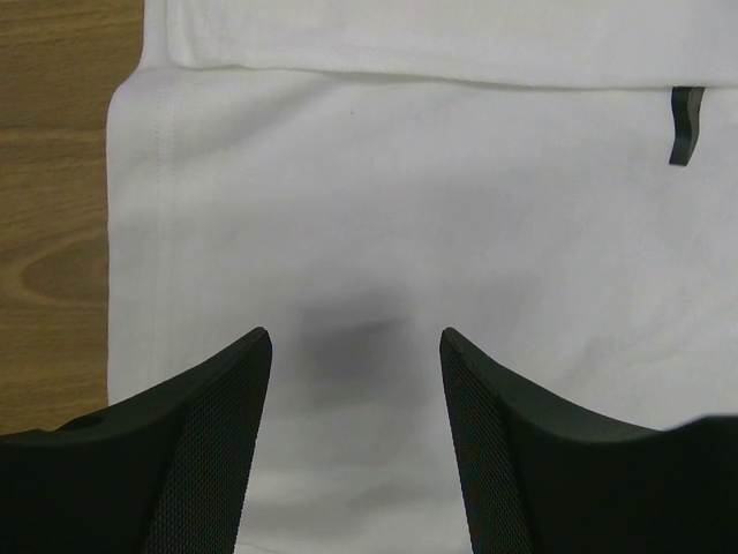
Depth check: which is nearer the camera, the surface at (111, 526) or the surface at (39, 387)?
(1) the surface at (39, 387) (2) the surface at (111, 526)
2
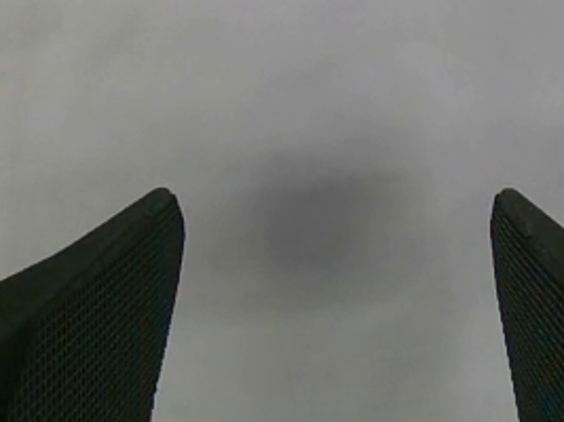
Depth check: which is nearer the camera, the surface at (296, 231) or the surface at (163, 190)?
(1) the surface at (163, 190) (2) the surface at (296, 231)
1
